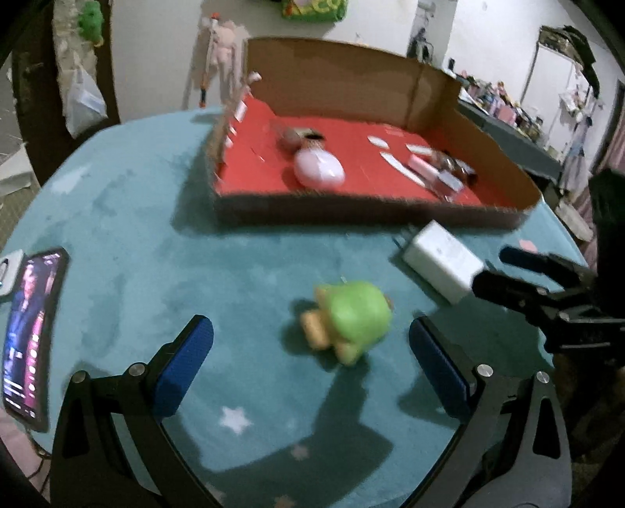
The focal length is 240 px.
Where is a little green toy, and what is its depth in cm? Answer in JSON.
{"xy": [352, 316], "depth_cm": 11.6}
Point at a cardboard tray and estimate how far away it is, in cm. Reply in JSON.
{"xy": [317, 78], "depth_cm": 30.5}
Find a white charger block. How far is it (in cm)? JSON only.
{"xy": [434, 253], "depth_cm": 16.2}
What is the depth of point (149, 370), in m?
0.061
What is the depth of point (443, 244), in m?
0.169
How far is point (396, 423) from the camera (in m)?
0.105
